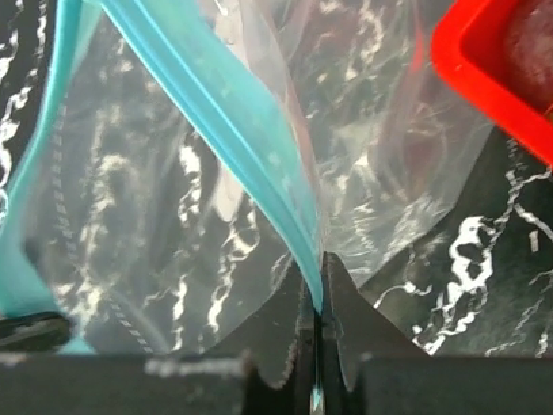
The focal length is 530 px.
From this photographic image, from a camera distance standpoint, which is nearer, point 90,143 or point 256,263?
point 256,263

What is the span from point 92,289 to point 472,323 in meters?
0.31

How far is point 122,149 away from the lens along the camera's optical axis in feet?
1.45

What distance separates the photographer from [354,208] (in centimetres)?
33.7

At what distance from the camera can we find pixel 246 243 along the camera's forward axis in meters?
0.38

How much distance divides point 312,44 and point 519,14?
0.15 m

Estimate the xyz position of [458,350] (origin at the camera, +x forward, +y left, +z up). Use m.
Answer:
(0.305, -0.107, -0.084)

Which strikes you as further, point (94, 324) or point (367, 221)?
point (94, 324)

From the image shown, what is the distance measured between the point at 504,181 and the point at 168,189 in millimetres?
247

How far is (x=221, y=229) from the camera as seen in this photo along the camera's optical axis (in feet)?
1.29

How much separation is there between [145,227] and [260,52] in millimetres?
166

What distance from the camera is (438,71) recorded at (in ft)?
0.77

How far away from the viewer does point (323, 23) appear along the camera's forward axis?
34.9 cm

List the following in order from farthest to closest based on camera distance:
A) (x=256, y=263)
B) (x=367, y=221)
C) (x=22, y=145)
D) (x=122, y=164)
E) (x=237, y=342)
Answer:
1. (x=22, y=145)
2. (x=122, y=164)
3. (x=256, y=263)
4. (x=367, y=221)
5. (x=237, y=342)

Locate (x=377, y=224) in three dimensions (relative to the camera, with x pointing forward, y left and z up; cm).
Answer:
(32.9, -6.3, -1.1)

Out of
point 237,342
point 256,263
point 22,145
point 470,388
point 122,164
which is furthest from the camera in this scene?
point 22,145

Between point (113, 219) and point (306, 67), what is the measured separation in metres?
0.21

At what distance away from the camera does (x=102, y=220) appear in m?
0.46

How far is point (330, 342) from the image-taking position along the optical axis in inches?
3.44

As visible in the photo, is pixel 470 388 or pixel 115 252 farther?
pixel 115 252

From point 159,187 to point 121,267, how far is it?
76 millimetres

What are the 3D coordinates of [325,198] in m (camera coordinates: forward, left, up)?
(0.348, -0.033, 0.006)

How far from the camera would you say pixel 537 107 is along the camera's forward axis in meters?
0.23
